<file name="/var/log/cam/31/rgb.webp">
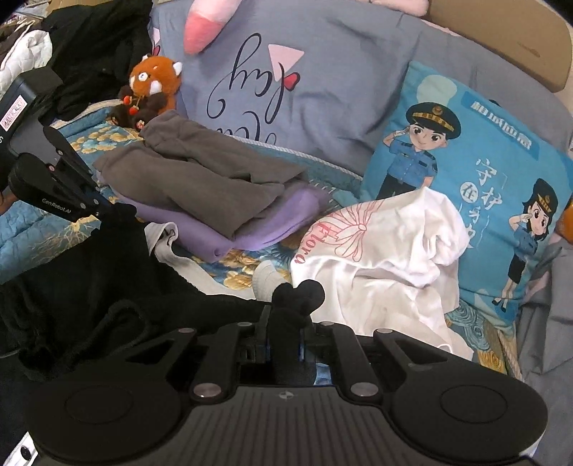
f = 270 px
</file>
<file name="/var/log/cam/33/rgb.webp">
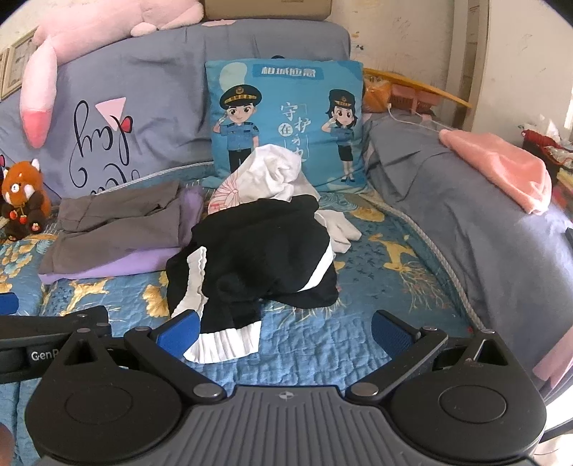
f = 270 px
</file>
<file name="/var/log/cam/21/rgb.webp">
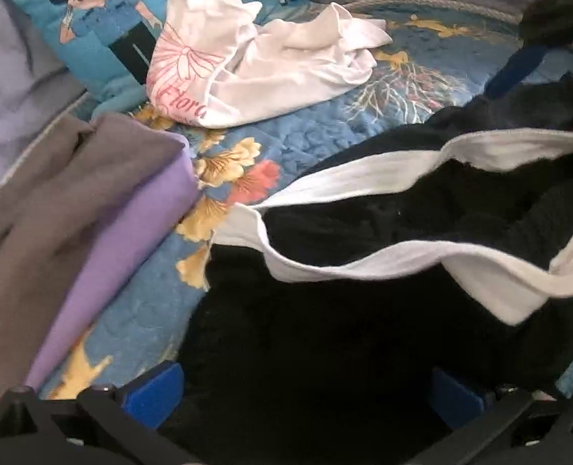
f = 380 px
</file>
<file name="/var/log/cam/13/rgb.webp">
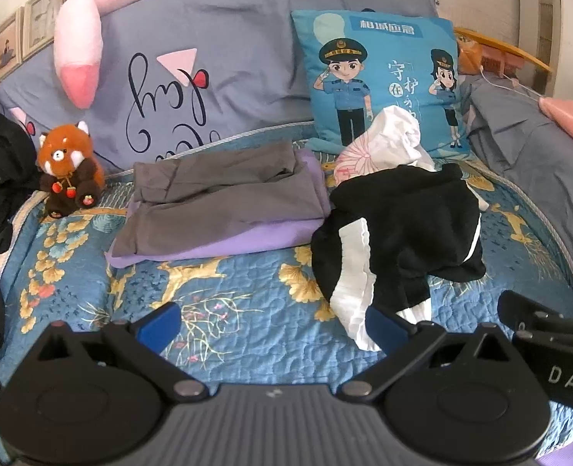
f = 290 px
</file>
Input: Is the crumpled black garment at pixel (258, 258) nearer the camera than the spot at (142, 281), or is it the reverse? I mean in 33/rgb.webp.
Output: The crumpled black garment at pixel (258, 258).
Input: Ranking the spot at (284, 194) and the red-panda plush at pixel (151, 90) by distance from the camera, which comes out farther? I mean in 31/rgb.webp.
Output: The red-panda plush at pixel (151, 90).
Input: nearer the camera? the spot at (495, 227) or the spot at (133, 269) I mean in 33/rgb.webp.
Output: The spot at (495, 227).
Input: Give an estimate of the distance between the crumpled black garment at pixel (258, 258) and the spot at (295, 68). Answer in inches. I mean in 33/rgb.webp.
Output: 20.7 inches.
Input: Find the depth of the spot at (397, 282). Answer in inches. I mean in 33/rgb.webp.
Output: 16.4 inches.
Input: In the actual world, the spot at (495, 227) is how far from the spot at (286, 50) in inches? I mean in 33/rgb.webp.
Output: 26.2 inches.
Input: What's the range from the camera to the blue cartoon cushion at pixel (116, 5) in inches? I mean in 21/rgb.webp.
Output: 16.4 inches.
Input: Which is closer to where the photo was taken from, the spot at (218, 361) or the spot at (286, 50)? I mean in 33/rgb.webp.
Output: The spot at (218, 361).
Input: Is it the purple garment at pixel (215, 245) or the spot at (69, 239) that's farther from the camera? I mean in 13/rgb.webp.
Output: The spot at (69, 239).
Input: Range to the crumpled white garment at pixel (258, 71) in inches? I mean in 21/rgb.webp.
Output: 13.6 inches.
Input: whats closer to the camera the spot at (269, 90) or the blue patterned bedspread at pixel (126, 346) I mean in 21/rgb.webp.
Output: The blue patterned bedspread at pixel (126, 346).
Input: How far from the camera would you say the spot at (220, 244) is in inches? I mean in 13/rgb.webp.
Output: 16.3 inches.
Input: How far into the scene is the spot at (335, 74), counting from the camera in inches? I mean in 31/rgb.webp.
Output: 19.1 inches.
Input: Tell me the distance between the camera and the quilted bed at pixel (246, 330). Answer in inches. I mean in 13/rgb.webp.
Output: 13.5 inches.
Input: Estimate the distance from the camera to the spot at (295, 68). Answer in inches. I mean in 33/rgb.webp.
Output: 22.2 inches.
